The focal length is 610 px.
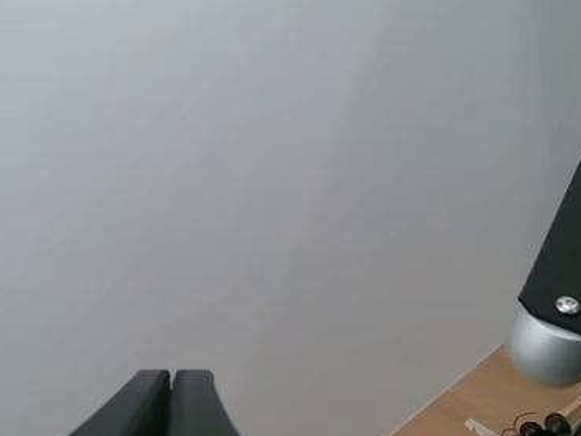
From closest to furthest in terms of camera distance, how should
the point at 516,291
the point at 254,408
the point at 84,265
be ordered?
1. the point at 84,265
2. the point at 254,408
3. the point at 516,291

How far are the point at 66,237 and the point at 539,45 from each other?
0.571 meters

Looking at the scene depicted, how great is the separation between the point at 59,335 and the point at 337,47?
385 mm

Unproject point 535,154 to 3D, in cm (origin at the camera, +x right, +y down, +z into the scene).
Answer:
(29.3, -7.5, 75.8)

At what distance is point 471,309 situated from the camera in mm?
757

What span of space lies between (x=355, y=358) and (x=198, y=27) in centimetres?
39.6

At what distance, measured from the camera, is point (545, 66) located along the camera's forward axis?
0.741 metres

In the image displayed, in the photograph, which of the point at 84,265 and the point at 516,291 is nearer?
the point at 84,265

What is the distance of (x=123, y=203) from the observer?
54.1 cm

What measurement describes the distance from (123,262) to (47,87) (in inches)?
6.60

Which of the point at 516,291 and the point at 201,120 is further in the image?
the point at 516,291

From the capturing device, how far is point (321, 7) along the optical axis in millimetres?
596

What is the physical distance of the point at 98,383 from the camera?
1.839ft

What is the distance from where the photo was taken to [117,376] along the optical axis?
56.7 centimetres

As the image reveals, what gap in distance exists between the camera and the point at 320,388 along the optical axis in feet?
2.229

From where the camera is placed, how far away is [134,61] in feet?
1.714

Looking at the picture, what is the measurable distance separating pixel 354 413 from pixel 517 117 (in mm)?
396

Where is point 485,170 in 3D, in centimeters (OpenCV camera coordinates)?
(22.5, -5.5, 72.8)

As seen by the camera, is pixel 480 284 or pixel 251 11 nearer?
pixel 251 11

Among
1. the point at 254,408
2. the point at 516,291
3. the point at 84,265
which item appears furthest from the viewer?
the point at 516,291

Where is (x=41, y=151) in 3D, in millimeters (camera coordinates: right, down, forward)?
(-211, -56, 499)

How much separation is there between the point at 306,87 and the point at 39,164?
263mm

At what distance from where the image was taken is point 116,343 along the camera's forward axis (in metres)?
0.562
